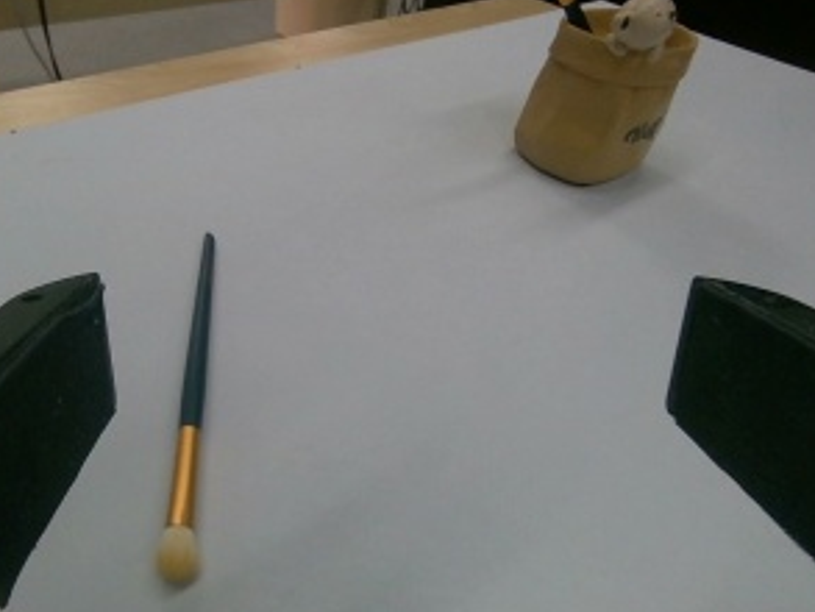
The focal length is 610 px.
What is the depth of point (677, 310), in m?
0.273
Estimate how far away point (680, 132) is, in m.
0.413
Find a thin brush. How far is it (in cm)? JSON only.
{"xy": [179, 557], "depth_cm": 16.8}
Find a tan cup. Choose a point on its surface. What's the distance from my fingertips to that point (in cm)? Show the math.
Where the fingertips would meet: at (381, 303), depth ≈ 11.2 cm
Tan cup: at (599, 95), depth ≈ 31.5 cm
Ahead = object depth − fingertip depth = 31.5 − 11.2 = 20.3 cm
Right of the fingertips ≈ 13.3 cm
Down from the fingertips ≈ -10.5 cm
Total distance = √(ahead² + right² + down²) = √(20.3² + 13.3² + (-10.5)²) = 26.4 cm
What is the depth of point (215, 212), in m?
0.301
